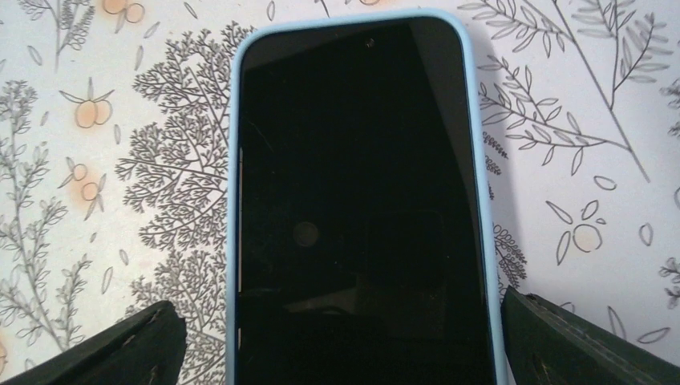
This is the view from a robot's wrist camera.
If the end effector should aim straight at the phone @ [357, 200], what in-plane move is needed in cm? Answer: 0.2 cm right, 2.6 cm up.
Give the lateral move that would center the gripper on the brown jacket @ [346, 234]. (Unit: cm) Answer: I can't tell, because I don't see any brown jacket.
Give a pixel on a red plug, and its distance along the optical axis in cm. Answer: I can't tell, because I don't see any red plug.
